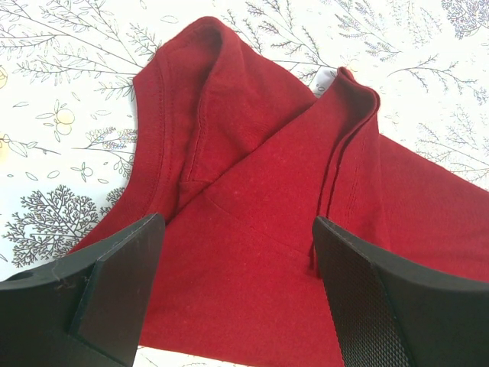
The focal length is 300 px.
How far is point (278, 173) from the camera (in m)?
0.221
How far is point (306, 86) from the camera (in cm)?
22.6
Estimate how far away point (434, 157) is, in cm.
28.6
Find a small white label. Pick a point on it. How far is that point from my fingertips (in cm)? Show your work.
Where the fingertips would meet: at (235, 222), depth ≈ 14.9 cm
Small white label: at (325, 79), depth ≈ 23.9 cm
Ahead = object depth − fingertip depth = 23.9 − 14.9 = 9.0 cm
Right of the fingertips ≈ 7.1 cm
Down from the fingertips ≈ -10.4 cm
Total distance = √(ahead² + right² + down²) = √(9.0² + 7.1² + (-10.4)²) = 15.5 cm
